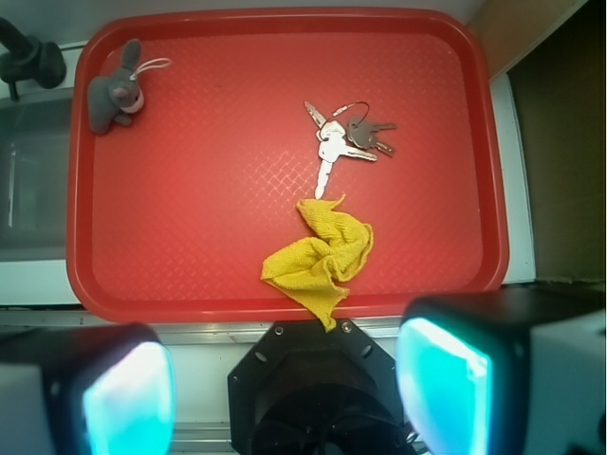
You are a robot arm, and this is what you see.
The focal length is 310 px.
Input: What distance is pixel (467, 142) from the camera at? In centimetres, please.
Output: From the viewpoint of this photo, pixel (467, 142) is 30.1 centimetres away.
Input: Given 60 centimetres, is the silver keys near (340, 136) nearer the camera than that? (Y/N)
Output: Y.
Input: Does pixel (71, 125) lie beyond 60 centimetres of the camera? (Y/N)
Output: N.
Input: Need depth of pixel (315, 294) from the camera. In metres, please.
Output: Measured from the camera, pixel (315, 294) is 0.275 metres away.
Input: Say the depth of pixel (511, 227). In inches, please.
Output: In this image, the depth of pixel (511, 227) is roughly 11.9 inches.
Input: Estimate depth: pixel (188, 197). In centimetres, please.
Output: The estimated depth of pixel (188, 197) from the camera is 29.3 centimetres.
